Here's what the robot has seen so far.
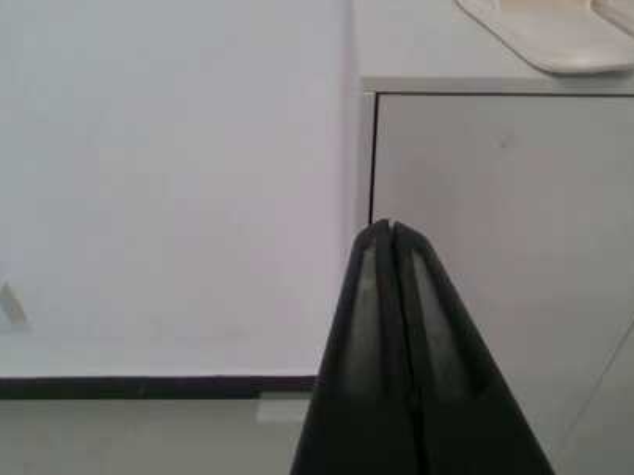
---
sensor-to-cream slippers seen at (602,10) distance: 0.287 m.
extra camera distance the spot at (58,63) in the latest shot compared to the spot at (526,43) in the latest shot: 0.229 m.
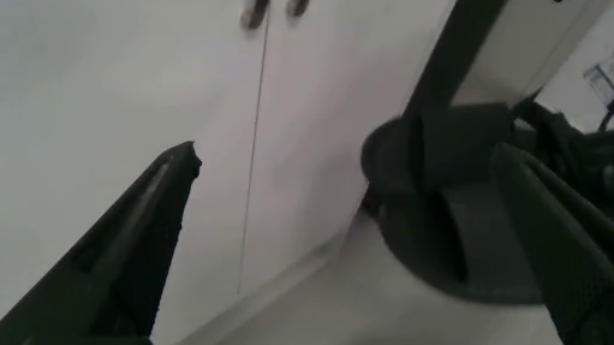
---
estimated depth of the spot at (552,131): 0.323 m.
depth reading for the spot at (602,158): 0.295 m.
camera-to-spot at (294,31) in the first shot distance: 0.468 m.
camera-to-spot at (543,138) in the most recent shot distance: 0.331 m.
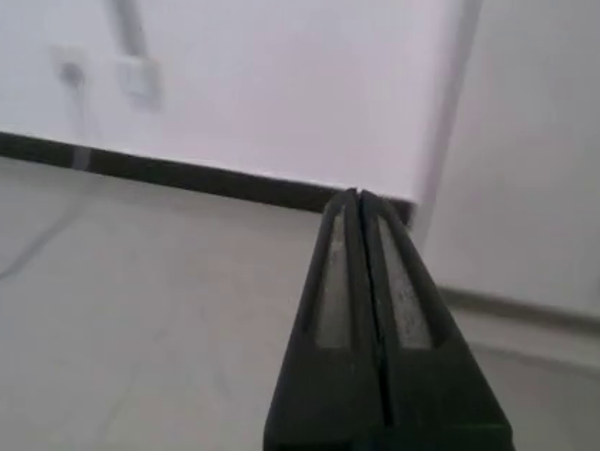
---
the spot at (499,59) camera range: 0.371 m.
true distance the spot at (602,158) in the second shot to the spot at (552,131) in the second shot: 0.043 m.
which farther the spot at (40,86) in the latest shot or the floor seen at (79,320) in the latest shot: The spot at (40,86) in the latest shot.
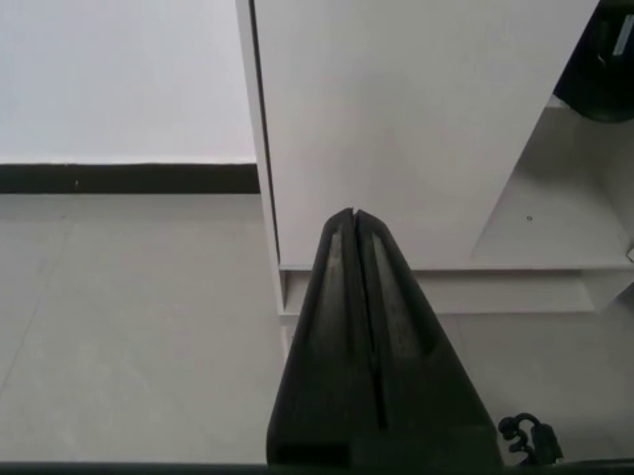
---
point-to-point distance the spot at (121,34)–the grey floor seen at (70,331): 0.350 m.
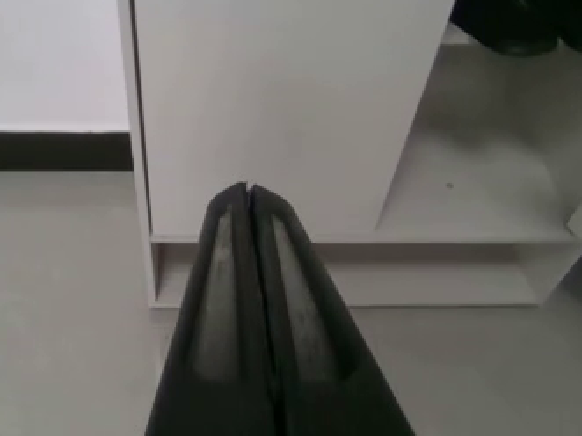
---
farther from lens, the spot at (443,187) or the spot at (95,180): The spot at (95,180).
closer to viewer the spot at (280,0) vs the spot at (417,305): The spot at (280,0).
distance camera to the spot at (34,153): 0.640 m.
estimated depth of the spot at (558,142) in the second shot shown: 0.316 m.
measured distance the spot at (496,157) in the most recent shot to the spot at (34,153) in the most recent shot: 0.504 m.
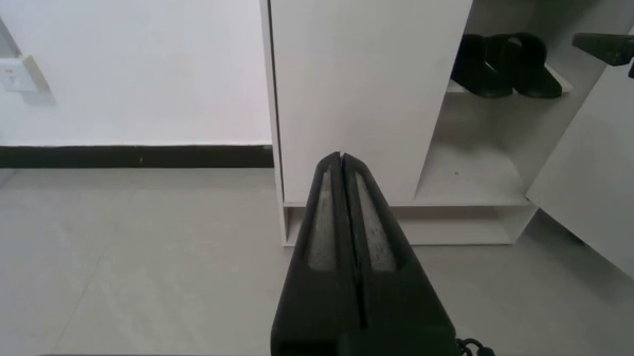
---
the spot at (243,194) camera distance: 0.672 m.
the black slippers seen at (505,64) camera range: 0.458 m.
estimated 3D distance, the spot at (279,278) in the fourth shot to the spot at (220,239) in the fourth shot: 0.170 m.
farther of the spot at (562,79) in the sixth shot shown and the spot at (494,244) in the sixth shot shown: The spot at (494,244) in the sixth shot shown.
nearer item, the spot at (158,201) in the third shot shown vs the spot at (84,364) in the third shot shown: The spot at (84,364) in the third shot shown.
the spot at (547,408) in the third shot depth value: 0.564 m.
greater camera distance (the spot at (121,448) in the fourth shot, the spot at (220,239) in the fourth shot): The spot at (220,239) in the fourth shot.
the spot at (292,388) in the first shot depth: 0.772 m.
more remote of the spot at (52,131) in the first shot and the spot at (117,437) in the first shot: The spot at (117,437) in the first shot.
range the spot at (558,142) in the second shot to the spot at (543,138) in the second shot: 0.016 m.
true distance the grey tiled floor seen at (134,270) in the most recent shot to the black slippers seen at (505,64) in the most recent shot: 0.636 m.
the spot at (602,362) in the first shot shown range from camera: 0.391 m.
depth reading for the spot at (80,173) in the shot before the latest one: 0.665 m.
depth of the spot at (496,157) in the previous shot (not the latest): 0.595 m.
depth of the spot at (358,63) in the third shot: 0.629 m.
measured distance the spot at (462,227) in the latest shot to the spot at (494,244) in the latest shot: 0.065 m.
